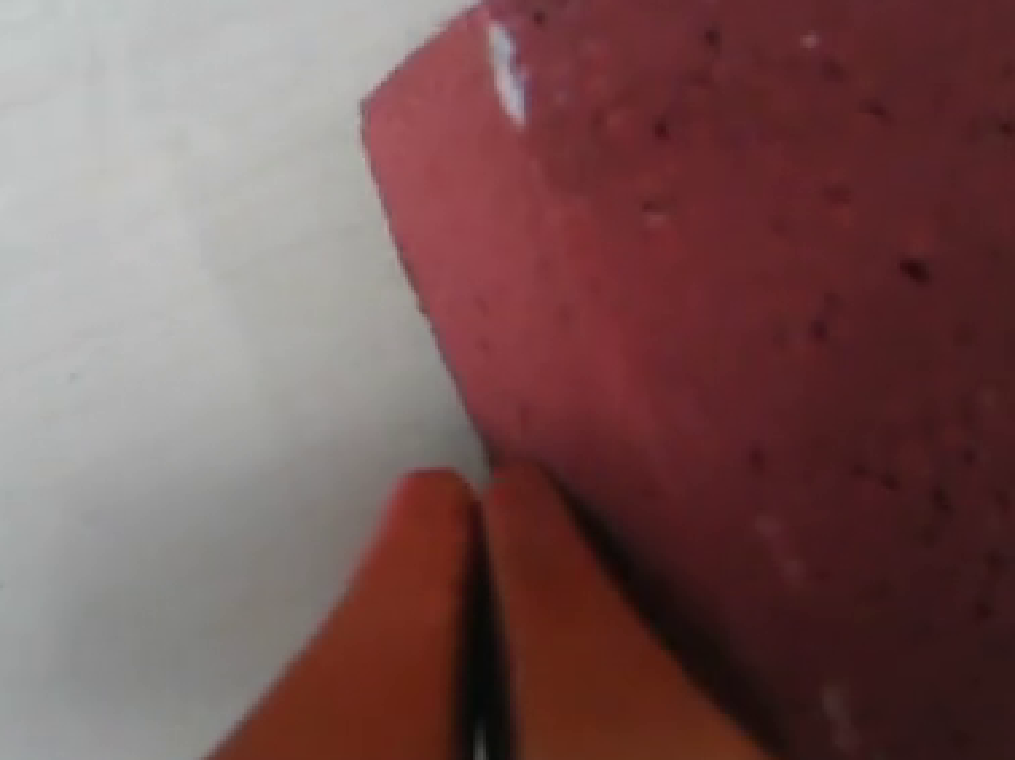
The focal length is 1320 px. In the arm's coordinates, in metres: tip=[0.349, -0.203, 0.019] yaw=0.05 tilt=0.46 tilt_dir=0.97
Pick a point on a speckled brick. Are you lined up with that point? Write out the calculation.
Speckled brick: at (863, 218)
Where the gripper would land: (402, 508)
Gap right in the image ≈ 0.021 m
Gap up in the image ≈ 0.033 m
Image right, in the arm's axes = (cos(yaw), sin(yaw)) = (cos(0.05), sin(0.05)) = (0.999, 0.050)
Image up, in the arm's axes = (-sin(yaw), cos(yaw)) = (-0.050, 0.999)
Move = gap right × image right + gap up × image up = 0.021 × (0.999, 0.050) + 0.033 × (-0.050, 0.999) = (0.019, 0.034) m
New position = tip + move = (0.349, -0.203) + (0.019, 0.034) = (0.368, -0.169) m
Distance to move = √(0.019² + 0.034²) = 0.039 m
Lined up (within 0.02 m)? 0.039 ≥ 0.02, so no
